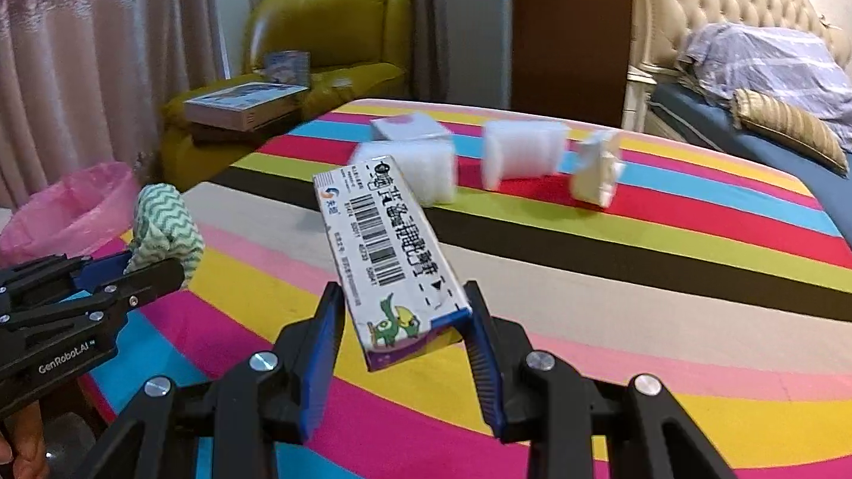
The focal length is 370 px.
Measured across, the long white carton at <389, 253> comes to 1.2 inches.
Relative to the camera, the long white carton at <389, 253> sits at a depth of 4.4 inches.
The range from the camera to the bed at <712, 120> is 40.1 inches.
